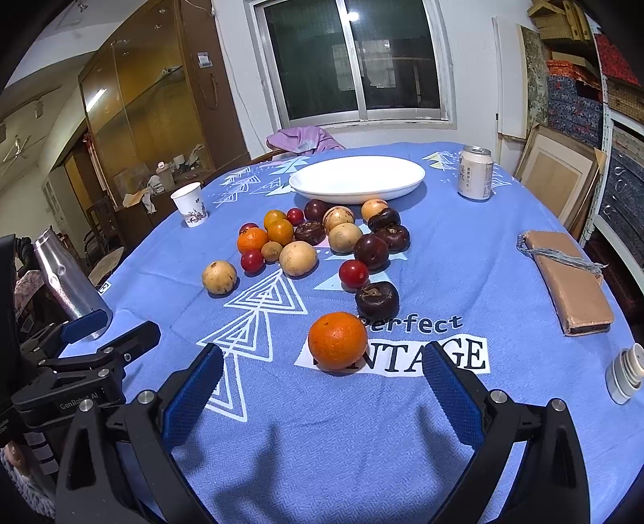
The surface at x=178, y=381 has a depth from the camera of 2.9 inches.
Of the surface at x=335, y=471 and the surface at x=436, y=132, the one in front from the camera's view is the surface at x=335, y=471.
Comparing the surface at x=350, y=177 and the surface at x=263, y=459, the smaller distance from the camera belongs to the surface at x=263, y=459.
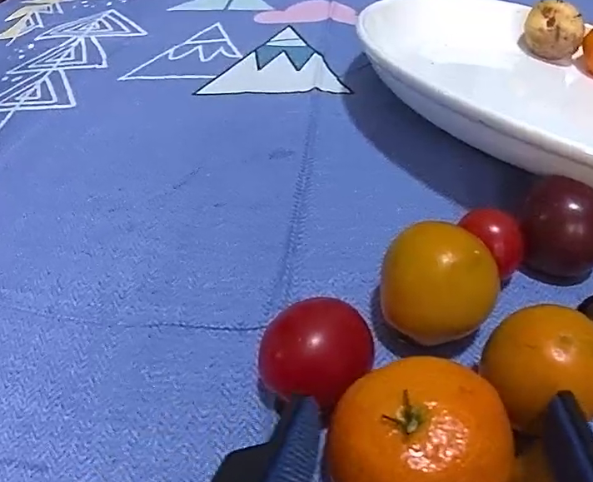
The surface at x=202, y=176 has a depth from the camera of 8.9 inches.
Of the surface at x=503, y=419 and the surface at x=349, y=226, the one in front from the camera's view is the surface at x=503, y=419.
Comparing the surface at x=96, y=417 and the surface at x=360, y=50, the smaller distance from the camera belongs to the surface at x=96, y=417.
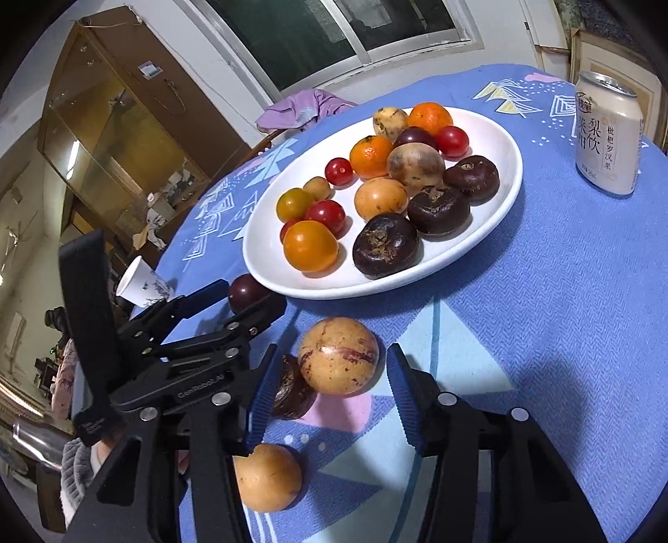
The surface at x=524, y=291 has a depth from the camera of 4.7 inches.
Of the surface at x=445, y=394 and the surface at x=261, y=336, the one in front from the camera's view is the surface at x=445, y=394.
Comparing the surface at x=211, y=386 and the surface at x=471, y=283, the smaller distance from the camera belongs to the surface at x=211, y=386.
